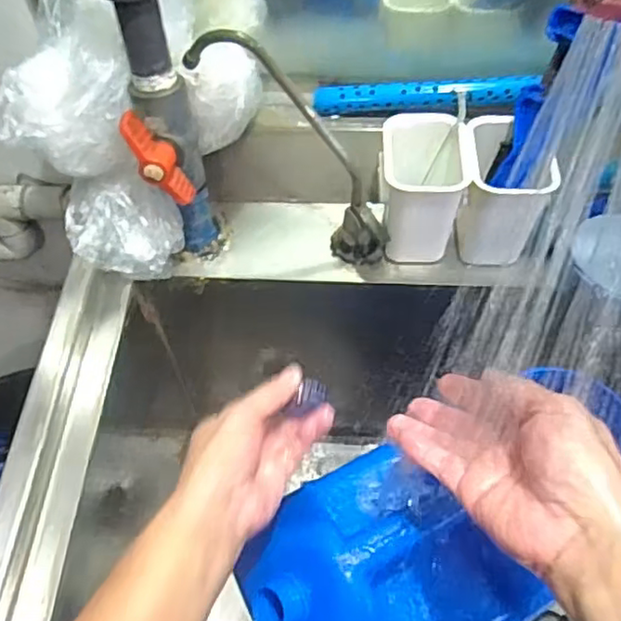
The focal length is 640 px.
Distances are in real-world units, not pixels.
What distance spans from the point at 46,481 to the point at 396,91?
459 millimetres

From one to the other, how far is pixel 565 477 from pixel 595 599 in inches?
2.00

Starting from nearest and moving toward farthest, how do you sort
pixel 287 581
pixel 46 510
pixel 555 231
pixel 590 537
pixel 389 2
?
1. pixel 590 537
2. pixel 287 581
3. pixel 46 510
4. pixel 555 231
5. pixel 389 2

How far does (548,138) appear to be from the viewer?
0.534 m

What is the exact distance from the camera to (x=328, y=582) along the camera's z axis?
430 mm

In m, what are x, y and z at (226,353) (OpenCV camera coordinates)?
(-0.137, 0.069, 1.049)

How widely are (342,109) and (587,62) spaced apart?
0.222m

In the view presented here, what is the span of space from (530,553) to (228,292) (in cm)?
79.6

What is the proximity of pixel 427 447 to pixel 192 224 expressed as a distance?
1.090 feet

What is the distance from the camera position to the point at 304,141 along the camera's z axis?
0.628 metres

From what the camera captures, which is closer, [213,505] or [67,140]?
[213,505]

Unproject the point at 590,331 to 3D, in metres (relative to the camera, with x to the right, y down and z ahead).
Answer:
(0.261, 0.019, 0.589)

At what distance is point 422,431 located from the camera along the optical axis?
388mm

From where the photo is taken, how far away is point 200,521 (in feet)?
1.209

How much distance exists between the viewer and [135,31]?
480mm

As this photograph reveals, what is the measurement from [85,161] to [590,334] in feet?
1.581

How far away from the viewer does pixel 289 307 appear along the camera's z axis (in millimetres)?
1064

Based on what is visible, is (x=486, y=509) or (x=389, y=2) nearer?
(x=486, y=509)

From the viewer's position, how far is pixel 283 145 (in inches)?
24.84

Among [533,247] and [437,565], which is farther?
[533,247]

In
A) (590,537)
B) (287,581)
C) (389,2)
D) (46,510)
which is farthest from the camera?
(389,2)

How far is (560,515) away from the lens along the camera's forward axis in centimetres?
28.9

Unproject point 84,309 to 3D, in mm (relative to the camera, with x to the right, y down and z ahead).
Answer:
(-204, -1, 581)
